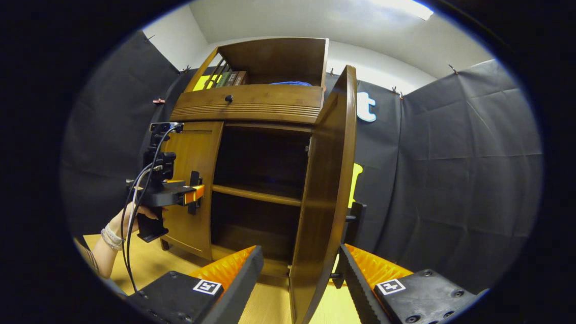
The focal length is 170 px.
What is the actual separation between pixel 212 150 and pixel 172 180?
0.202 meters

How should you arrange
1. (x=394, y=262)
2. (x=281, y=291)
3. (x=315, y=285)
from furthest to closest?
(x=394, y=262)
(x=281, y=291)
(x=315, y=285)

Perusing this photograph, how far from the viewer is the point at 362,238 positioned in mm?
919

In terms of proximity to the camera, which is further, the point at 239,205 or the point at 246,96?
the point at 239,205

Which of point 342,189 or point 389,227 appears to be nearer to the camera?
point 342,189

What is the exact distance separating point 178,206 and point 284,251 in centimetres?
46.8

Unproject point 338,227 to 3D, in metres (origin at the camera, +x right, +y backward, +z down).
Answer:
(0.042, -0.124, 0.063)

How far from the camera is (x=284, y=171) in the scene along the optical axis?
80.4 centimetres

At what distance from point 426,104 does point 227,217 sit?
1.501 m

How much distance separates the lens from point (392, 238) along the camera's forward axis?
2.578 feet

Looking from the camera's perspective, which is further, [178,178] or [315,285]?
[178,178]

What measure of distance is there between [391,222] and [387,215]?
0.199 feet

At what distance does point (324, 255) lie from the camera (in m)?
0.123

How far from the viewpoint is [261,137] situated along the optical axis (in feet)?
2.037

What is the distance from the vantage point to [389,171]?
3.106 feet

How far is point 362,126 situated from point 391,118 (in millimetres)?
276

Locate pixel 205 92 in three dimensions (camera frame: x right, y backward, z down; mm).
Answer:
(-313, -508, -302)

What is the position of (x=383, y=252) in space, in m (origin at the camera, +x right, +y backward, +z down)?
(0.641, -0.797, 0.686)

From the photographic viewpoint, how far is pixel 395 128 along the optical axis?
0.977 meters

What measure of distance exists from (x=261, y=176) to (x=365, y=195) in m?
0.670

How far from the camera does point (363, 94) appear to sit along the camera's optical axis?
1.031 m

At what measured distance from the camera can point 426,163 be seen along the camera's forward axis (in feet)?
2.293

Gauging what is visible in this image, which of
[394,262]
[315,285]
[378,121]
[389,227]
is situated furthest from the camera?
[378,121]
